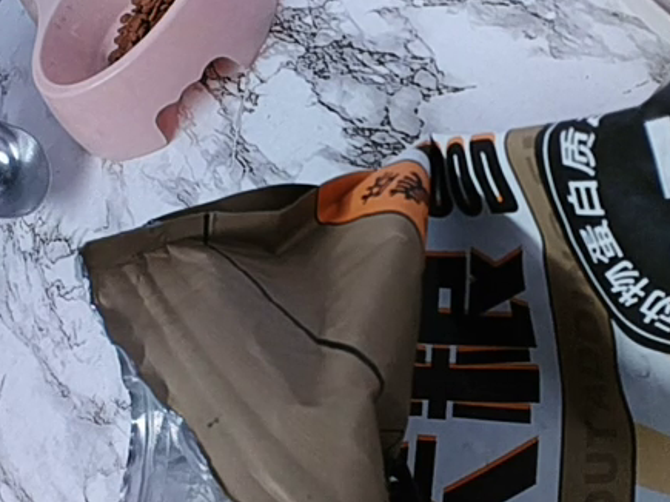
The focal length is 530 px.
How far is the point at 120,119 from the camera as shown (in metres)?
0.257

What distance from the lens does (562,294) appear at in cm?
13.9

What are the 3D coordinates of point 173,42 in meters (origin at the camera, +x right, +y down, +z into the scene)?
(-0.080, -0.100, 0.238)

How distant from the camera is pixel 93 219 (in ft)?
0.934

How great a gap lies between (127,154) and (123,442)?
15.4 centimetres

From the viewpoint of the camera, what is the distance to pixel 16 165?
263mm

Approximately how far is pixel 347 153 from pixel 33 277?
0.694 ft

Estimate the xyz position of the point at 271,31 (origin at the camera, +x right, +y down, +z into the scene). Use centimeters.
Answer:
(-3.6, -11.9, 27.2)

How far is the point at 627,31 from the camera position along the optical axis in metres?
0.195

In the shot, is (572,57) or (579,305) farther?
(572,57)

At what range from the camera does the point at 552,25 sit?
0.210 meters

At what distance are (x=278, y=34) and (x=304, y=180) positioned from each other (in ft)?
0.306

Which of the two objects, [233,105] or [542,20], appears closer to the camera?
[542,20]

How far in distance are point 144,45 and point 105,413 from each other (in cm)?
18.2

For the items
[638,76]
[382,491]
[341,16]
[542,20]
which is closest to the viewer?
[382,491]

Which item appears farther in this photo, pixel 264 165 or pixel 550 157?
pixel 264 165

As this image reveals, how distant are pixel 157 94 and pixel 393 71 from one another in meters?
0.118

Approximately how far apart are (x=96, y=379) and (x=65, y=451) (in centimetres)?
4.7

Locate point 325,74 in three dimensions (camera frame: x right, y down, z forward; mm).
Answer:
(-5, -86, 249)

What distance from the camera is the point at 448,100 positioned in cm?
21.9

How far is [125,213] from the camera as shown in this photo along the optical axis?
0.901 ft

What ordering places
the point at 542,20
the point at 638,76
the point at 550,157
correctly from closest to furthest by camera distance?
the point at 550,157
the point at 638,76
the point at 542,20

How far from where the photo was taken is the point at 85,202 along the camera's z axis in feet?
0.955
